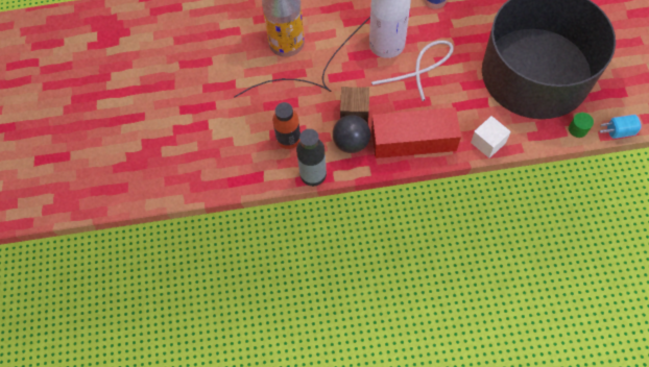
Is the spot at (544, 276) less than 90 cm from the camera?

no

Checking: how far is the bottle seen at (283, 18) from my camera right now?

119.2 cm

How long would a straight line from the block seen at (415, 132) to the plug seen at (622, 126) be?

34.7 cm

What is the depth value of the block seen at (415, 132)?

116.7 cm

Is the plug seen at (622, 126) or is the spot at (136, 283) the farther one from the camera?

the spot at (136, 283)

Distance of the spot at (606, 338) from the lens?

169.7 cm

